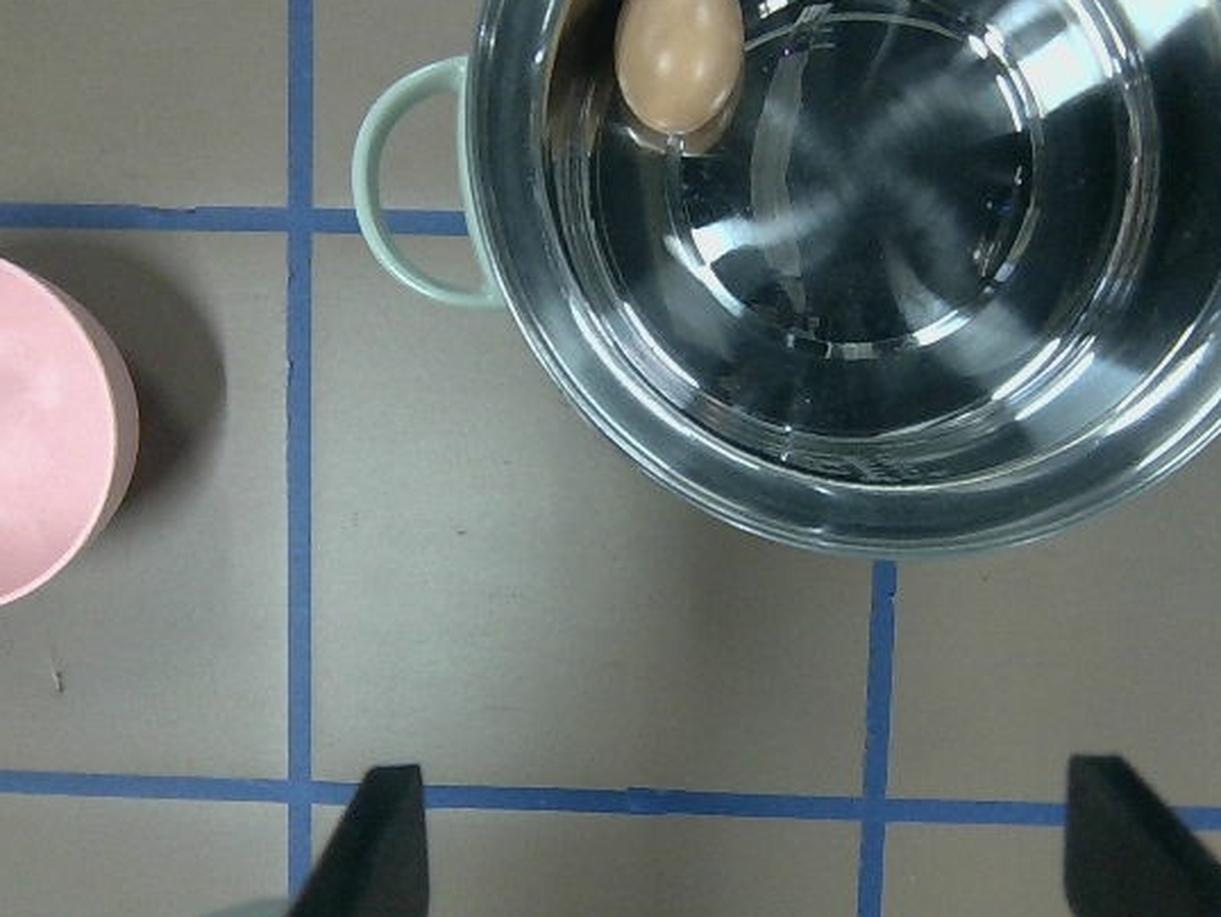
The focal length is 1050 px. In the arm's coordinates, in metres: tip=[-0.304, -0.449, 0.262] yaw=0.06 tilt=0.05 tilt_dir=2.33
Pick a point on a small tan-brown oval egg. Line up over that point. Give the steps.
Small tan-brown oval egg: pixel (681, 28)
Where the gripper would land: (707, 504)
Offset right in the picture ≈ -0.008 m
Offset up in the picture ≈ 0.167 m
Picture right, in the arm's axes = (cos(yaw), sin(yaw)) = (cos(0.06), sin(0.06)) = (0.998, 0.060)
Picture up, in the arm's axes = (-sin(yaw), cos(yaw)) = (-0.060, 0.998)
Move = offset right · picture right + offset up · picture up = -0.008 · (0.998, 0.060) + 0.167 · (-0.060, 0.998) = (-0.018, 0.166) m
New position = tip + move = (-0.304, -0.449) + (-0.018, 0.166) = (-0.322, -0.283) m
Length of the move = √((-0.018)² + 0.166²) = 0.167 m
Lined up already (within 0.02 m)? 0.167 ≥ 0.02, so no
